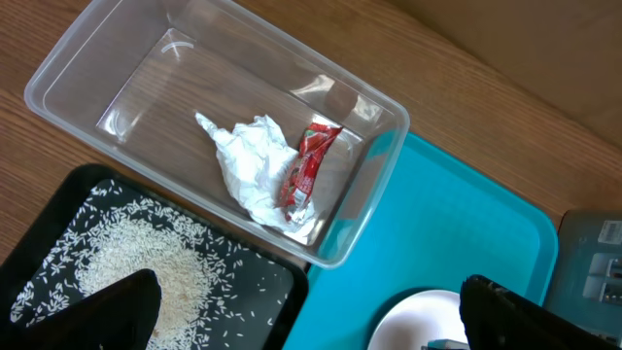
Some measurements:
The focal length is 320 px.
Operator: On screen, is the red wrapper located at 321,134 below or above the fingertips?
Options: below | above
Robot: above
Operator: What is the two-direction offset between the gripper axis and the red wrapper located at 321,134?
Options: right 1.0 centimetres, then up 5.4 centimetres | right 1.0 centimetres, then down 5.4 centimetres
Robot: right 1.0 centimetres, then down 5.4 centimetres
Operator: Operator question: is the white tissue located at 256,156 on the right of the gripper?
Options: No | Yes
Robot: No
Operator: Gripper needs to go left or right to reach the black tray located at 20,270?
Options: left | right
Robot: left
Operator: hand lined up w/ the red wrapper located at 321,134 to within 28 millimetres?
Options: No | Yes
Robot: No
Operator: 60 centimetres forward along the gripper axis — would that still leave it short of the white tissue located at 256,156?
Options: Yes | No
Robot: No
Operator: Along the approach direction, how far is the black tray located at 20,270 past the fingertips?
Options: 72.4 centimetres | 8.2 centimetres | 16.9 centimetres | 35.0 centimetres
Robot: 16.9 centimetres
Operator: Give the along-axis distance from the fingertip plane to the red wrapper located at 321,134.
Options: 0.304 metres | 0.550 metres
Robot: 0.304 metres
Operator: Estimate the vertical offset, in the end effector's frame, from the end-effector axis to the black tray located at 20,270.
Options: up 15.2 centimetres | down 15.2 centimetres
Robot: down 15.2 centimetres
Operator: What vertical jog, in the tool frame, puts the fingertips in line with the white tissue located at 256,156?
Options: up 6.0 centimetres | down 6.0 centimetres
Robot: down 6.0 centimetres
